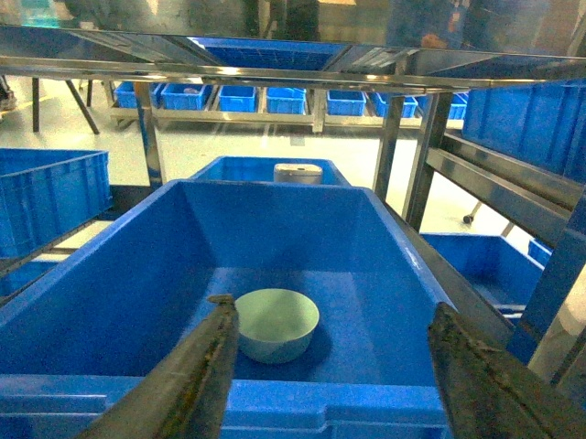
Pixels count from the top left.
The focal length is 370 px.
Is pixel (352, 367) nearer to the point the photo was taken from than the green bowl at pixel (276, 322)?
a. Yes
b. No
a
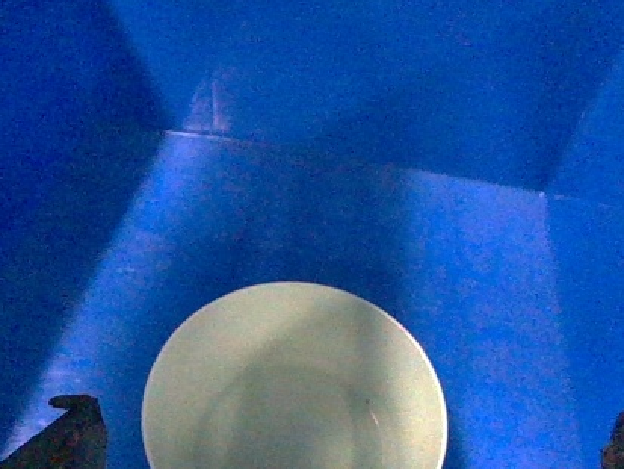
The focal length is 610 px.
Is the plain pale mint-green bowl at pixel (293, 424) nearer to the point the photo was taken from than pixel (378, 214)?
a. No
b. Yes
b
